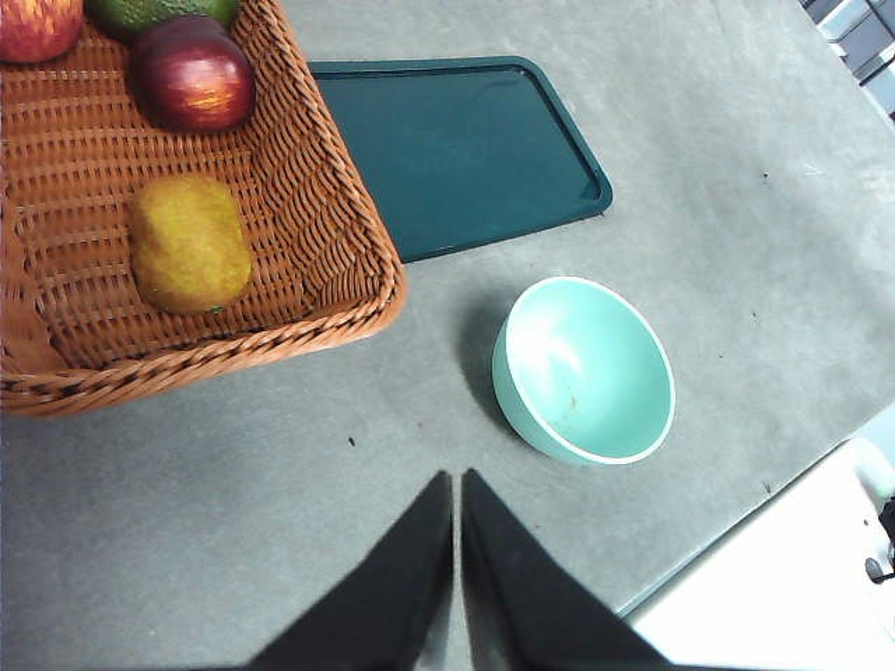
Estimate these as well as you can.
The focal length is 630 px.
[request] Suppose a robot must pull the golden oval fruit near (190, 245), not push it, so it ends up further off-centre in the image. Which side of the golden oval fruit near (190, 245) should the gripper hold, right or left?
(A) left
(B) right
[reply] (A)
[request] Pushed sideways the long way to the frame's border, which border does the dark red fruit near (193, 71) hit, left or right?
(A) left
(B) right
[reply] (B)
[request] Suppose the golden oval fruit near (190, 245) gets flicked horizontally so it crosses the whole picture before leaving. Does it go left or right?
(A) right
(B) left
[reply] (A)
